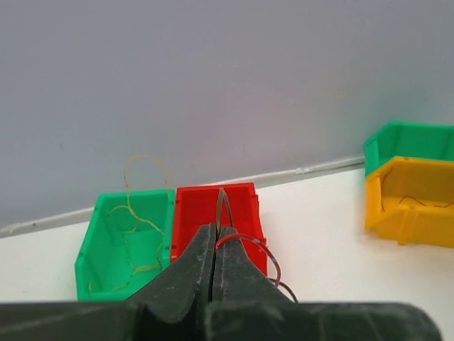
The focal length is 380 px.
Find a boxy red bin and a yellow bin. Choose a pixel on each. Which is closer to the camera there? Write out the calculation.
Boxy red bin: at (196, 201), depth ~ 57.6 cm
Yellow bin: at (427, 211), depth ~ 51.3 cm
Depths: 51.3 < 57.6
Closer: yellow bin
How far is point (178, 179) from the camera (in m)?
0.693
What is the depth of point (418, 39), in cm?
62.8
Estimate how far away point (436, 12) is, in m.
0.605
